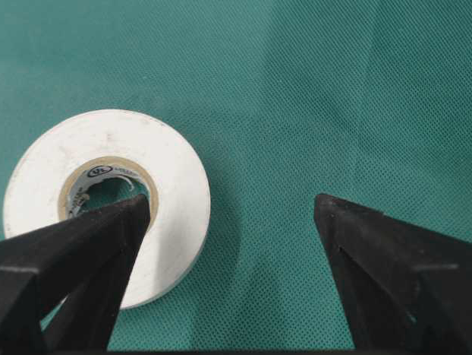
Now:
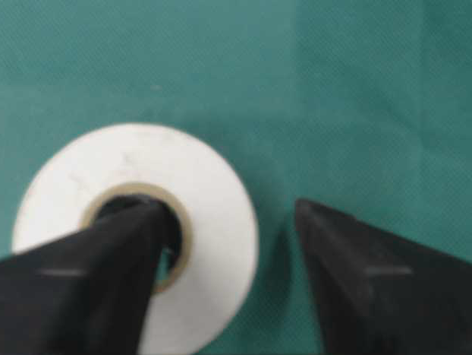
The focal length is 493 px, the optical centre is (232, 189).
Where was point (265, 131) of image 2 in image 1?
[230, 122]
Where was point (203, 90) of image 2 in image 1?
[183, 83]
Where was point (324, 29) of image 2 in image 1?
[288, 45]
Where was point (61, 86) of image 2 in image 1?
[66, 68]
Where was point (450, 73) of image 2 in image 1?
[389, 91]
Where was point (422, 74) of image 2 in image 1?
[365, 89]
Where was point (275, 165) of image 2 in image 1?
[236, 150]
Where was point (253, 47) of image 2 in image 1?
[228, 53]
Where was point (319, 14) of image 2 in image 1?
[285, 32]
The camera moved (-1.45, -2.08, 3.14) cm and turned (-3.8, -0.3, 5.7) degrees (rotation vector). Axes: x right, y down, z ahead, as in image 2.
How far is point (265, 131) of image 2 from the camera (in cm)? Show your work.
In image 1: (230, 122)
Lens distortion: small
Corrected for the turn = (230, 122) rotated by (3.8, 0.3, -5.7) degrees = (224, 89)
Parallax in y = 89 - 131 = -42 px
Pixels from centre = 89 - 189 = -100 px
Depth = (focal length * move down - pixels from centre * move ahead) / parallax = (493 * (-2.08) - (-100) * 3.14) / (-42) = (-1025.44 - (-314)) / (-42) = -711.44 / (-42) = 16.9 cm
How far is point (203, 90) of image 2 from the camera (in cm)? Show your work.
In image 1: (183, 83)
Lens distortion: small
Corrected for the turn = (183, 83) rotated by (3.8, 0.3, -5.7) degrees = (173, 54)
Parallax in y = 54 - 90 = -36 px
Pixels from centre = 54 - 189 = -135 px
Depth = (focal length * move down - pixels from centre * move ahead) / parallax = (493 * (-2.08) - (-135) * 3.14) / (-36) = (-1025.44 - (-423.9)) / (-36) = -601.54 / (-36) = 16.7 cm
